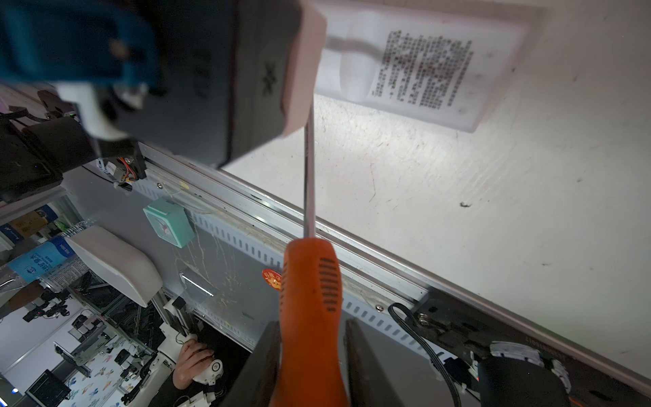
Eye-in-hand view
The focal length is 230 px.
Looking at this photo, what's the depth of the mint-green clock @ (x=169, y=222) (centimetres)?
33.5 cm
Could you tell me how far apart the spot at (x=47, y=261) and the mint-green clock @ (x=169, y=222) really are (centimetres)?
54.1 cm
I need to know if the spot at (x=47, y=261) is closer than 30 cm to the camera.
No
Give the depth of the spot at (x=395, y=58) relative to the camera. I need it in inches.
5.5 in
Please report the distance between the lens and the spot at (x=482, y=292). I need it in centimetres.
21.7 cm
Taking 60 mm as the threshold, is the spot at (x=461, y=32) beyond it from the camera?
Yes
